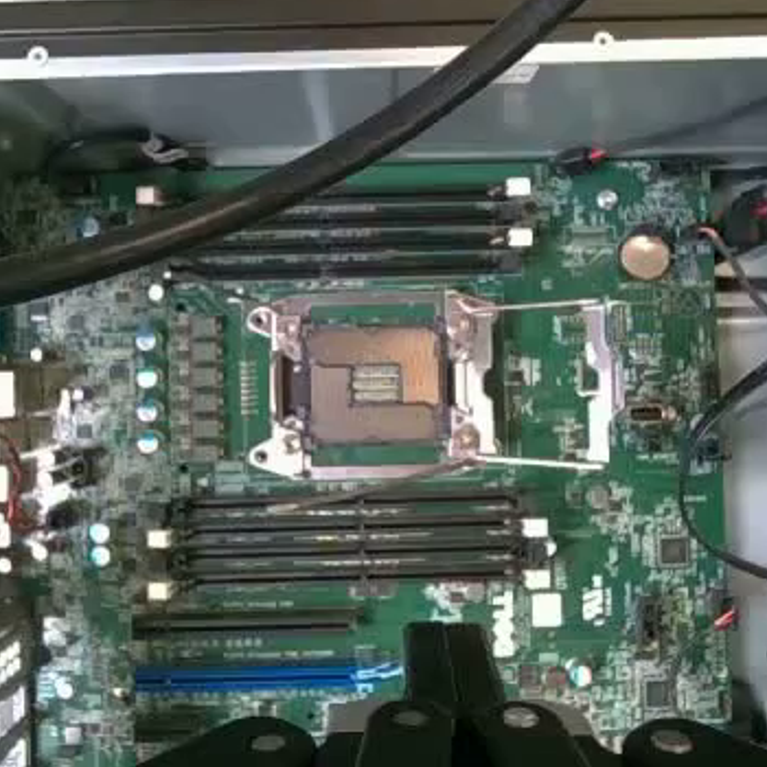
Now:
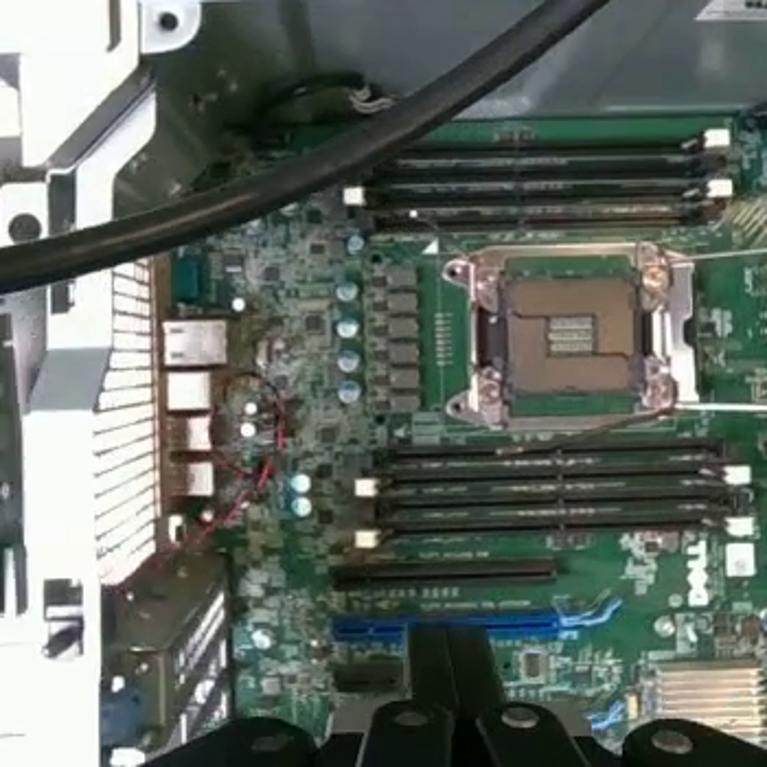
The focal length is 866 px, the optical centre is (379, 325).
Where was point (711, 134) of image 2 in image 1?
[512, 183]
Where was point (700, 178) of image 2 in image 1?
[505, 226]
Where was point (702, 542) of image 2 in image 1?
[508, 592]
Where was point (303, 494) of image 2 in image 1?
[102, 544]
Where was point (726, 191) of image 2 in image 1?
[526, 241]
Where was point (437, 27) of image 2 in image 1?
[177, 90]
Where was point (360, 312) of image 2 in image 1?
[164, 360]
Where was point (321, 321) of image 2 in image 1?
[124, 369]
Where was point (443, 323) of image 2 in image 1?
[248, 372]
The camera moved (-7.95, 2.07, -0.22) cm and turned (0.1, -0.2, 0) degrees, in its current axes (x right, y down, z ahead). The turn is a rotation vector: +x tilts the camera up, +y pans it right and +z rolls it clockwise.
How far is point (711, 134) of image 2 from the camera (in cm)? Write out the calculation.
Same point in image 1: (512, 183)
Lens distortion: small
Corrected for the turn = (512, 183) rotated by (-0.1, 0.2, 0) degrees = (515, 184)
Disparity in x = 515 - 711 = -196 px
Pixels from centre = 515 - 379 = 136 px
Depth = (focal length * move right - pixels from centre * move ahead) / disparity = (866 * (-7.95) - 136 * (-0.22)) / (-196) = (-6884.7 - (-29.92)) / (-196) = -6854.78 / (-196) = 35.0 cm
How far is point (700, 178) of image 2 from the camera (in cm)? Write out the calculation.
Same point in image 1: (505, 226)
Lens distortion: small
Corrected for the turn = (505, 226) rotated by (-0.1, 0.2, 0) degrees = (508, 227)
Disparity in x = 508 - 700 = -192 px
Pixels from centre = 508 - 379 = 129 px
Depth = (focal length * move right - pixels from centre * move ahead) / disparity = (866 * (-7.95) - 129 * (-0.22)) / (-192) = (-6884.7 - (-28.38)) / (-192) = -6856.32 / (-192) = 35.7 cm
